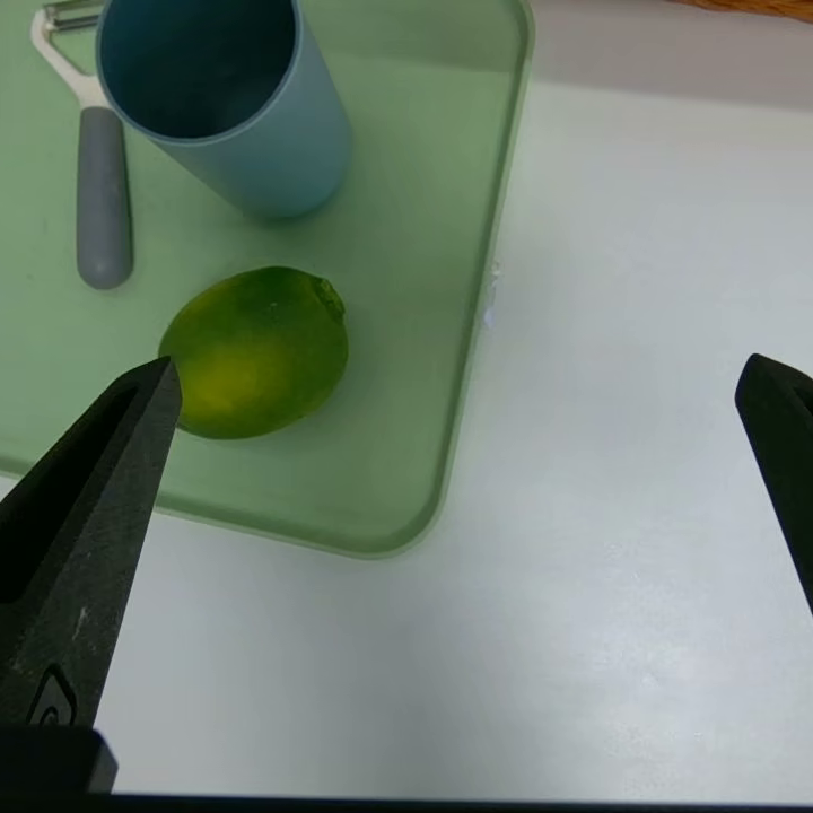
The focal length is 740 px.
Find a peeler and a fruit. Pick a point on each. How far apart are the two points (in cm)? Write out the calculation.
Peeler: pixel (103, 204), depth ~ 33.8 cm
Fruit: pixel (254, 342), depth ~ 28.2 cm
Gap across the image ~ 10.7 cm
Depth gap = 33.8 - 28.2 = 5.6 cm
Total distance = sqrt(gap across the image**2 + depth gap**2) = sqrt(10.7**2 + 5.6**2) = 12.1 cm
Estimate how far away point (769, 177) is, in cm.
31.9
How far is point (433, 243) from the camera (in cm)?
33.6
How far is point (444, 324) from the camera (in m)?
0.334
